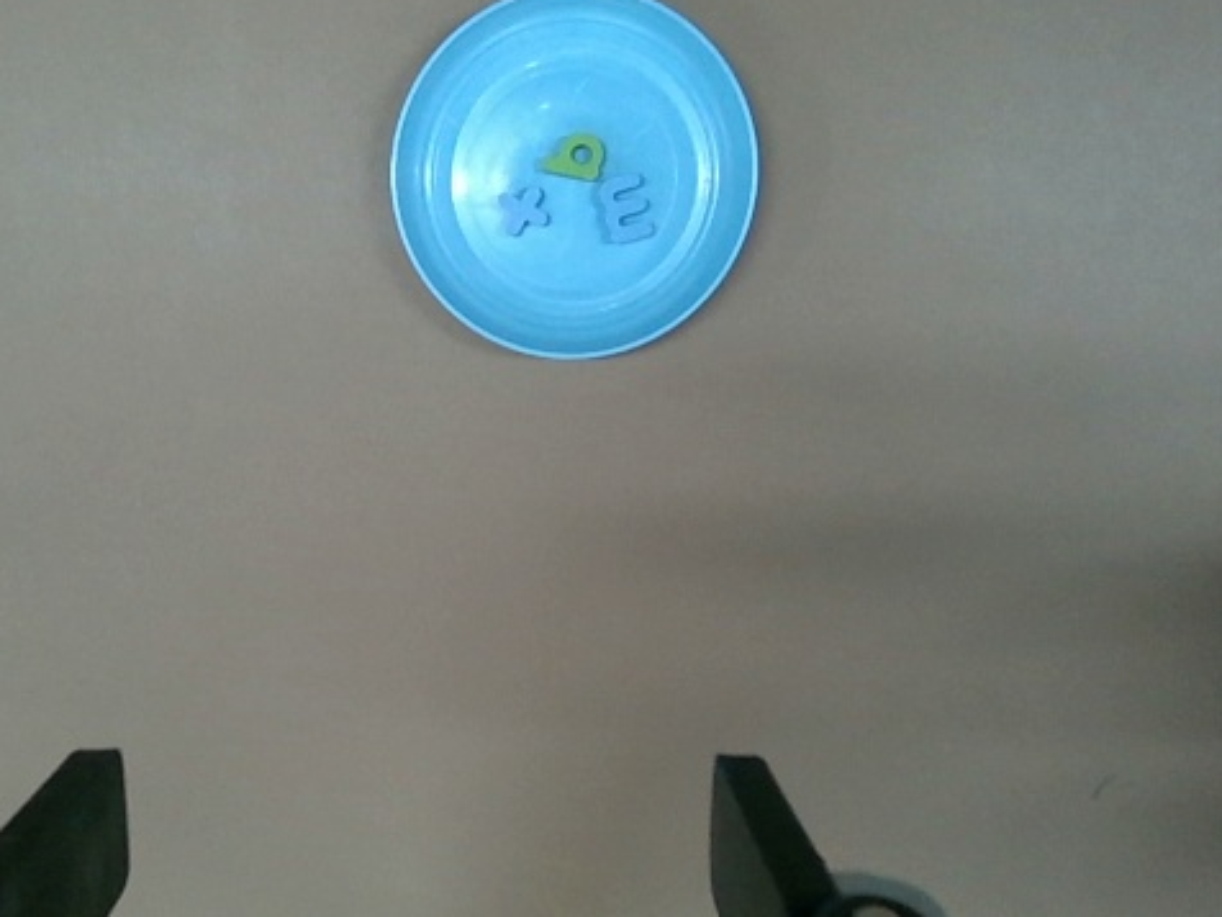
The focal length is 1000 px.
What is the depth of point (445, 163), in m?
0.553
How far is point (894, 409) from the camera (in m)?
0.574
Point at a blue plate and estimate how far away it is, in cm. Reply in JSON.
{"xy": [453, 260], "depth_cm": 56.0}
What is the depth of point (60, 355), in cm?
59.9
